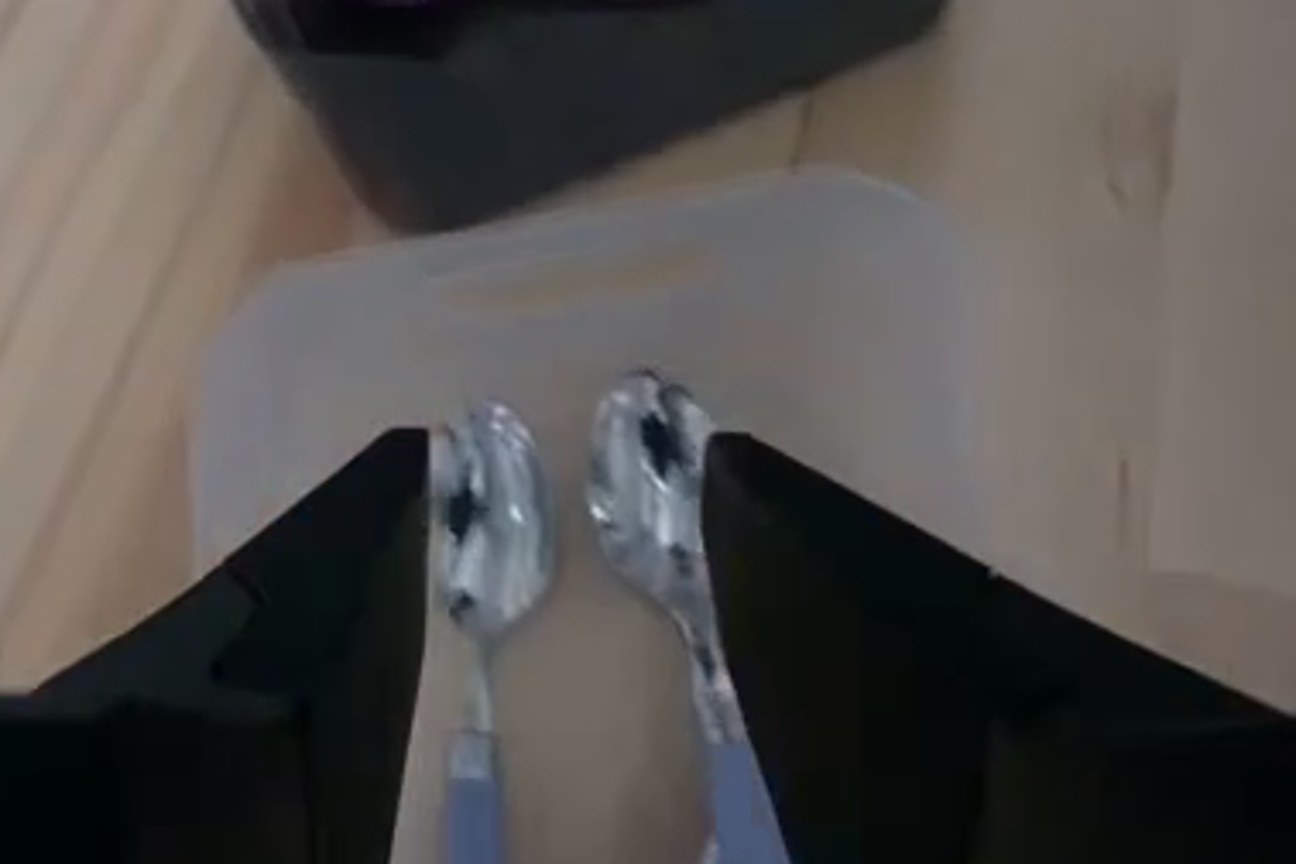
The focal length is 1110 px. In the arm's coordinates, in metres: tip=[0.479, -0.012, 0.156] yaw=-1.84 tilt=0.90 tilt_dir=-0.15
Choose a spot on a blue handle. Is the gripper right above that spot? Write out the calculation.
Blue handle: pixel (471, 759)
Going straight down, the gripper lands at: (641, 743)
Error right in the picture ≈ -0.036 m
Error up in the picture ≈ -0.003 m
Picture right, in the arm's axes = (cos(yaw), sin(yaw)) = (cos(-1.84), sin(-1.84)) = (-0.266, -0.964)
Picture up, in the arm's axes = (-sin(yaw), cos(yaw)) = (0.964, -0.266)
Move = error right * picture right + error up * picture up = -0.036 * (-0.266, -0.964) + (-0.003) * (0.964, -0.266) = (0.007, 0.036) m
New position = tip + move = (0.479, -0.012) + (0.007, 0.036) = (0.486, 0.024) m
Distance to move = sqrt(0.007^2 + 0.036^2) = 0.037 m
Lined up (within 0.02 m)? 0.037 >= 0.02, so no
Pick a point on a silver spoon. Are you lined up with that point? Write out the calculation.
Silver spoon: pixel (488, 526)
Going straight down, the gripper lands at: (641, 743)
Error right in the picture ≈ -0.030 m
Error up in the picture ≈ 0.045 m
Picture right, in the arm's axes = (cos(yaw), sin(yaw)) = (cos(-1.84), sin(-1.84)) = (-0.266, -0.964)
Picture up, in the arm's axes = (-sin(yaw), cos(yaw)) = (0.964, -0.266)
Move = error right * picture right + error up * picture up = -0.030 * (-0.266, -0.964) + 0.045 * (0.964, -0.266) = (0.051, 0.017) m
New position = tip + move = (0.479, -0.012) + (0.051, 0.017) = (0.530, 0.005) m
Distance to move = sqrt(0.051^2 + 0.017^2) = 0.054 m
Lined up (within 0.02 m)? 0.054 >= 0.02, so no
